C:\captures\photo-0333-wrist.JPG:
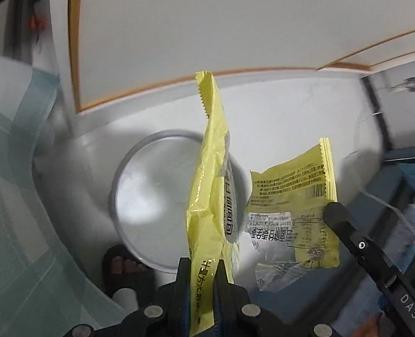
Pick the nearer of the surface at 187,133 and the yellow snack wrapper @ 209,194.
The yellow snack wrapper @ 209,194
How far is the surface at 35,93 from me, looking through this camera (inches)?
8.1 inches
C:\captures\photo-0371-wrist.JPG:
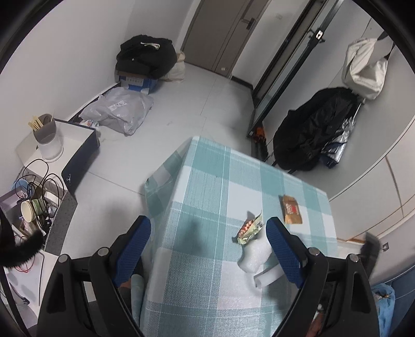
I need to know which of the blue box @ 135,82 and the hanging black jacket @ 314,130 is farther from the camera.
The blue box
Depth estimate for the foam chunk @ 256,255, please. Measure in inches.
7.7 inches
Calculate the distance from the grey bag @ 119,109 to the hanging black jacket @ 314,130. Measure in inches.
35.3 inches
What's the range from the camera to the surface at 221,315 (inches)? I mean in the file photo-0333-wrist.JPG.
2.8 inches
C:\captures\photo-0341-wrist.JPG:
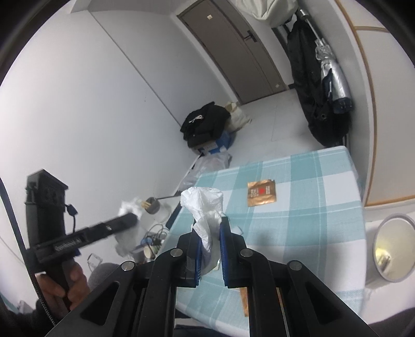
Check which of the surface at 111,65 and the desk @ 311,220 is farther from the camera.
The surface at 111,65
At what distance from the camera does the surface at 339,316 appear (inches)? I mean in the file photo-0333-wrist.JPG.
13.5 inches
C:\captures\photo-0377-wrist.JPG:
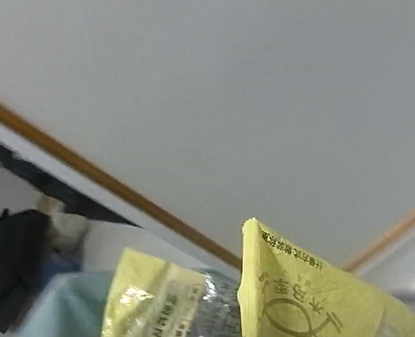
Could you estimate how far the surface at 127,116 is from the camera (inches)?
11.9 inches
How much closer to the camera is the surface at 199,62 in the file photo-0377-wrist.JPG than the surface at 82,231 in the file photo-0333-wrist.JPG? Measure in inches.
5.1 inches
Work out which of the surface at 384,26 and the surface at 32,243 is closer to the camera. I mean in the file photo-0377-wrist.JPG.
The surface at 384,26
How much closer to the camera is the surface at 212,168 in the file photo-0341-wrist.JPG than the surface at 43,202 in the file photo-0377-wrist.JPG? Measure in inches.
22.4 inches
